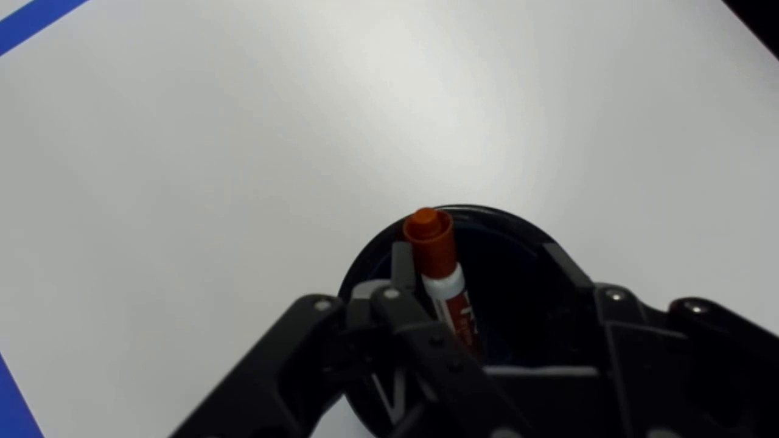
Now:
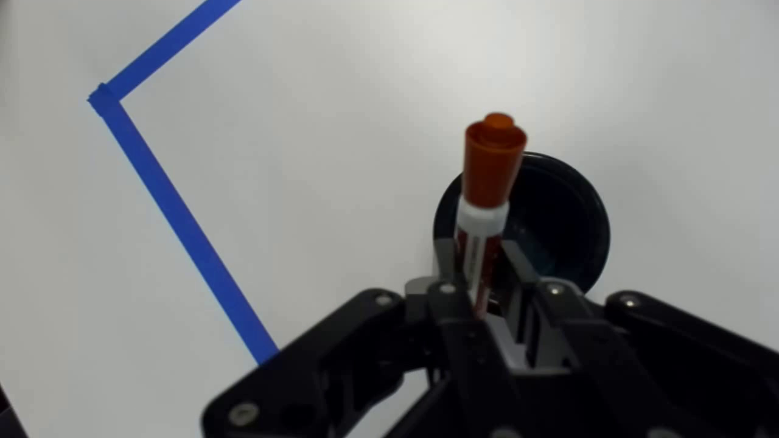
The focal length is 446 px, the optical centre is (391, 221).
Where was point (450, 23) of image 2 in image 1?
[356, 52]
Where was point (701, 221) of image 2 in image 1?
hidden
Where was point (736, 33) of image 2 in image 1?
[702, 88]
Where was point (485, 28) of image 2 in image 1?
[400, 61]
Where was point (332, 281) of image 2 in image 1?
[175, 400]
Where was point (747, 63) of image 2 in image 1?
[715, 126]
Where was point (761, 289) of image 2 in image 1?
hidden
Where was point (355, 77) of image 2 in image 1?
[227, 113]
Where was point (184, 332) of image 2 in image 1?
out of view
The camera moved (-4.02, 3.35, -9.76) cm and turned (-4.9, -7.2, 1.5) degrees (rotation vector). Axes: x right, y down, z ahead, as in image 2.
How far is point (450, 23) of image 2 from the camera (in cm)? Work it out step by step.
Match in image 1: (356, 52)
Lens distortion: small
Corrected for the turn = (356, 52) rotated by (4.9, 7.2, -1.5) degrees = (407, 8)
Disparity in x = 407 - 450 = -43 px
Pixels from centre = 407 - 391 = 16 px
Depth = (focal length * move right - pixels from centre * move ahead) / disparity = (446 * (-4.02) - 16 * (-9.76)) / (-43) = (-1792.92 - (-156.16)) / (-43) = -1636.76 / (-43) = 38.1 cm
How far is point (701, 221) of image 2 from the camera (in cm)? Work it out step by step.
Match in image 1: hidden, so can't triangulate
Depth by eye: about 33.5 cm
